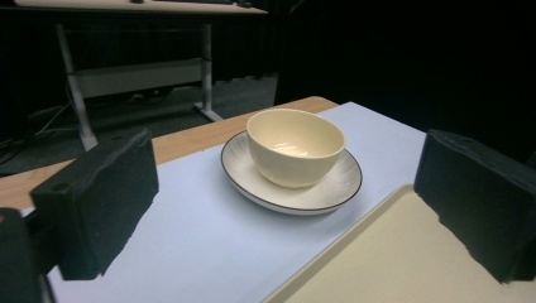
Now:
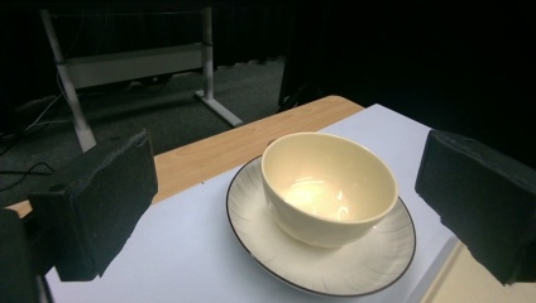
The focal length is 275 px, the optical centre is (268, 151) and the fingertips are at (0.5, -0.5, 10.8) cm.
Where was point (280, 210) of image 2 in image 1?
[262, 158]
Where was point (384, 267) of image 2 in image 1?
[341, 195]
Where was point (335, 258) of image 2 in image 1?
[305, 196]
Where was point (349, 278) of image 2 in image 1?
[315, 204]
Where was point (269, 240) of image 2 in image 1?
[254, 185]
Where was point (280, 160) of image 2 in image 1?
[262, 128]
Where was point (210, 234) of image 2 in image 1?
[208, 182]
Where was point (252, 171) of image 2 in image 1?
[241, 139]
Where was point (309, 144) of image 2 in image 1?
[285, 118]
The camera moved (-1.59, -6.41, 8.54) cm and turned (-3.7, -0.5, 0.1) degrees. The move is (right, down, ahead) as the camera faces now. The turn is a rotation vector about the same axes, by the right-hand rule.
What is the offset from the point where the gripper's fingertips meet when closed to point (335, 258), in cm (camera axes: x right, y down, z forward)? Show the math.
In image 1: (305, 196)
Lens distortion: small
Corrected for the turn = (305, 196) rotated by (3.7, 0.5, -0.1) degrees = (307, 178)
Shift in y = 178 - 258 = -80 px
Pixels from centre = 178 - 151 = 27 px
Depth = (focal length * move down - pixels from centre * move ahead) / shift = (275 * (-6.41) - 27 * 8.54) / (-80) = (-1762.75 - 230.58) / (-80) = -1993.33 / (-80) = 24.9 cm
Right of the camera = (x - centre x) * depth / focal length = (335 - 268) * 24.9 / 275 = 6.1 cm
Down from the camera = (y - centre y) * depth / focal length = (258 - 151) * 24.9 / 275 = 9.7 cm
From the fingertips = (right, down, depth) - fingertips = (6.1, 9.7, 24.9) - (0.5, -0.5, 10.8) = (5.6, 10.2, 14.1) cm
If I closed now, would that point be between the fingertips? no
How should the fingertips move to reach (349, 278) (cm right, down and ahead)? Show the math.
In image 1: (315, 204)
Lens distortion: small
Corrected for the turn = (315, 204) rotated by (3.7, 0.5, -0.1) degrees = (317, 186)
Shift in y = 186 - 278 = -92 px
Pixels from centre = 186 - 151 = 35 px
Depth = (focal length * move down - pixels from centre * move ahead) / shift = (275 * (-6.41) - 35 * 8.54) / (-92) = (-1762.75 - 298.9) / (-92) = -2061.65 / (-92) = 22.4 cm
Right of the camera = (x - centre x) * depth / focal length = (349 - 268) * 22.4 / 275 = 6.6 cm
Down from the camera = (y - centre y) * depth / focal length = (278 - 151) * 22.4 / 275 = 10.3 cm
From the fingertips = (right, down, depth) - fingertips = (6.6, 10.3, 22.4) - (0.5, -0.5, 10.8) = (6.1, 10.8, 11.6) cm
If I closed now, would that point be between the fingertips? no
